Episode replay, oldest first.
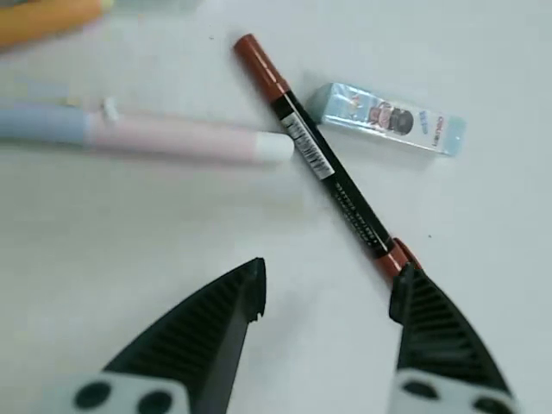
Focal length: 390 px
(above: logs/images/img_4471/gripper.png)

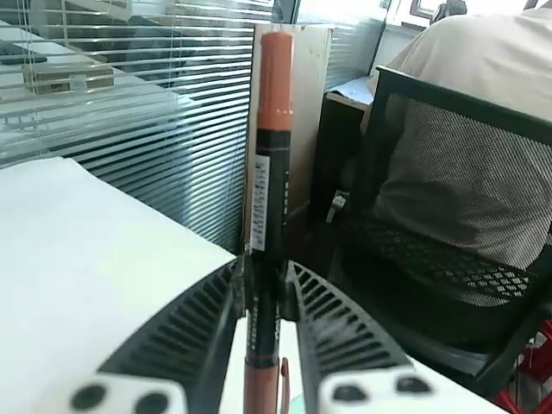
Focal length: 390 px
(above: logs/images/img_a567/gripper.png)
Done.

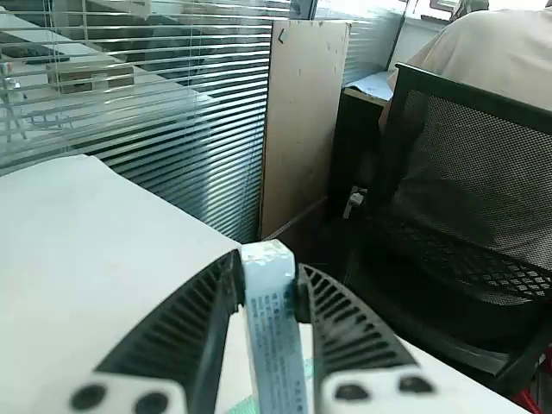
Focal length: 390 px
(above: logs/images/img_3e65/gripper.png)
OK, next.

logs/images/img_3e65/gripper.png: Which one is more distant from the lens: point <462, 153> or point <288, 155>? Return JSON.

{"answer": "point <288, 155>"}

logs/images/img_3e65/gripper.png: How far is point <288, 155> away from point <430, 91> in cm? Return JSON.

{"answer_cm": 68.6}

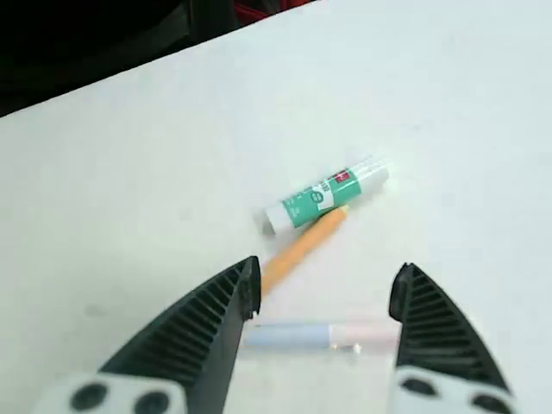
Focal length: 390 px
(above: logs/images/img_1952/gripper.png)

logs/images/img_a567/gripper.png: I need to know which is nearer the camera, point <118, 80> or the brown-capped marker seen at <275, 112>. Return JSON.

{"answer": "brown-capped marker seen at <275, 112>"}

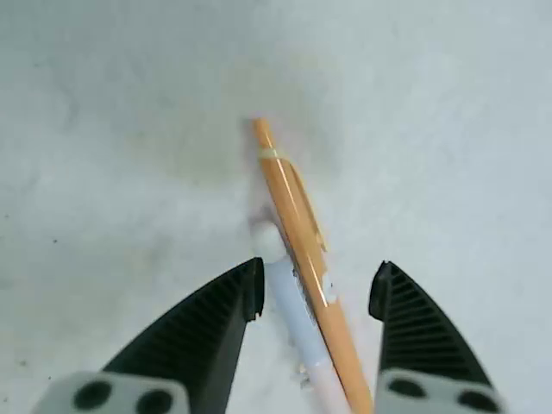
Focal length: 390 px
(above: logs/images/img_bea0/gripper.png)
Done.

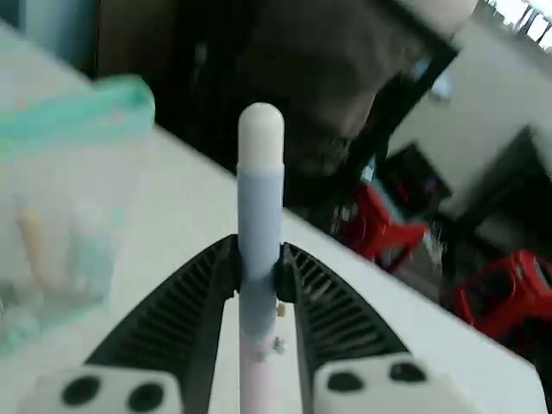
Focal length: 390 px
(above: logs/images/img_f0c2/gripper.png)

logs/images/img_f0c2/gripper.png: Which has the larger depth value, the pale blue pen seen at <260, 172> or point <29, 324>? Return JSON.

{"answer": "point <29, 324>"}

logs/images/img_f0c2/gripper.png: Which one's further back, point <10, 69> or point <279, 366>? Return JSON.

{"answer": "point <10, 69>"}

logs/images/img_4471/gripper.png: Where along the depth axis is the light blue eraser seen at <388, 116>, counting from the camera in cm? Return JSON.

{"answer_cm": 17.7}

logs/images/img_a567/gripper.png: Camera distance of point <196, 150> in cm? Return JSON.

{"answer_cm": 108.8}

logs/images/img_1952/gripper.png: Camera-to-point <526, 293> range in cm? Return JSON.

{"answer_cm": 23.7}

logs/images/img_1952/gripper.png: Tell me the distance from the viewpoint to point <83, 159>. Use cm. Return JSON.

{"answer_cm": 31.0}

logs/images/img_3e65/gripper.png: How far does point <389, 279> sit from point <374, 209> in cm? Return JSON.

{"answer_cm": 17.7}

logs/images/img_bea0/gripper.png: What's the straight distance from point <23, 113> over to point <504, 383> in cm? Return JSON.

{"answer_cm": 25.0}

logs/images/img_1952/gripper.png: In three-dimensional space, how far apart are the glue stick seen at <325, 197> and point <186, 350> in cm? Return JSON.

{"answer_cm": 18.3}

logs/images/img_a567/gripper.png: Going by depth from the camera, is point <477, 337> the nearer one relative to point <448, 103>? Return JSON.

{"answer": false}

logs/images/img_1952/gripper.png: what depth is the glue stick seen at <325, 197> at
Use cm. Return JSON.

{"answer_cm": 26.1}

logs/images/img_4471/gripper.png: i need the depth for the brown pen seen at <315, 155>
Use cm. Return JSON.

{"answer_cm": 17.1}

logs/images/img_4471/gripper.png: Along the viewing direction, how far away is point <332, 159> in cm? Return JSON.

{"answer_cm": 17.2}

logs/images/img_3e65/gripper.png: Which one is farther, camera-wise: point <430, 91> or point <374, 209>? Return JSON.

{"answer": "point <374, 209>"}

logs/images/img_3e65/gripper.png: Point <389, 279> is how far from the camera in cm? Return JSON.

{"answer_cm": 91.8}

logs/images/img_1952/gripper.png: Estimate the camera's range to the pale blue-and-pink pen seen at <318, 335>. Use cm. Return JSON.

{"answer_cm": 23.7}

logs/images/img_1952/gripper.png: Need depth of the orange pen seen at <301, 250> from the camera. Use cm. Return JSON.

{"answer_cm": 25.6}

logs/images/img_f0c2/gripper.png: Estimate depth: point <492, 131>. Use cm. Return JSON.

{"answer_cm": 224.6}

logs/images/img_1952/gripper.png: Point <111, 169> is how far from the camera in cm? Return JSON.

{"answer_cm": 30.4}

